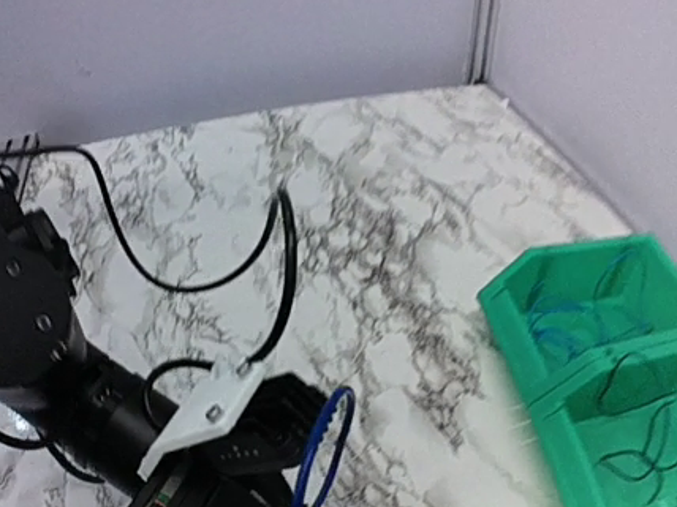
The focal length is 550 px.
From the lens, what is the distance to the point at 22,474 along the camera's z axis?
13.96 inches

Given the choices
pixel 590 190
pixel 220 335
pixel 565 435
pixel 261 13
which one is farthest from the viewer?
pixel 261 13

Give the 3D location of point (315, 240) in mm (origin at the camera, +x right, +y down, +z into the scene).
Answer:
(-24, -13, 561)

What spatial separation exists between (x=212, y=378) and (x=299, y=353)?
0.24m

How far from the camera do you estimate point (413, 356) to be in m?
0.46

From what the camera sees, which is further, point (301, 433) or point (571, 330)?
point (571, 330)

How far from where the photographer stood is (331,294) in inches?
20.00

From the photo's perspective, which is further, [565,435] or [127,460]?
[565,435]

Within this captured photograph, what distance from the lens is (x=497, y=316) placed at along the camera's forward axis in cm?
44.8

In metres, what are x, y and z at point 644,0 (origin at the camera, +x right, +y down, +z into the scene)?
(0.352, -0.283, 0.509)

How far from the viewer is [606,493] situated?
0.36 metres

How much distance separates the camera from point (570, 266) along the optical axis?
1.494ft

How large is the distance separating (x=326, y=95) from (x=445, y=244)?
401 millimetres

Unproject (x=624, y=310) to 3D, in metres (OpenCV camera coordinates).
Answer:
(0.285, 0.055, 0.492)

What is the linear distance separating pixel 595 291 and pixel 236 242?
0.36 meters

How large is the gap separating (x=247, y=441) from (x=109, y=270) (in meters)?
0.39

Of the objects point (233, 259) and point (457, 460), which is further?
point (233, 259)

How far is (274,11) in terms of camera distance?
0.74 metres

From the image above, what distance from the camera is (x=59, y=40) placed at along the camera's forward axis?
2.167ft

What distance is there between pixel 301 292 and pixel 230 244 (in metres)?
0.10

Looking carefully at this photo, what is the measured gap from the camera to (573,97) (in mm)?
679

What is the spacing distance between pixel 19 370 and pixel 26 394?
0.02 m

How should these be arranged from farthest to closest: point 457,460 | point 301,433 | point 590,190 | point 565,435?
point 590,190 → point 457,460 → point 565,435 → point 301,433
